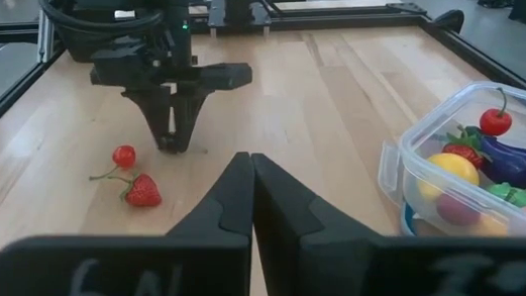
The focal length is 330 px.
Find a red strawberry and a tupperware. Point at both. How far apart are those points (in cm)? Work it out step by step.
Red strawberry: at (140, 195), depth ≈ 31.1 cm
Tupperware: at (466, 107), depth ≈ 32.6 cm
Gap across the image ≈ 33.4 cm
Depth gap = 32.6 - 31.1 = 1.5 cm
Distance = √(gap across the image² + depth gap²) = √(33.4² + 1.5²) = 33.4 cm
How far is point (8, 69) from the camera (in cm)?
265.9
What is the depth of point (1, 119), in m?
0.469
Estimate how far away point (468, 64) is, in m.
0.528
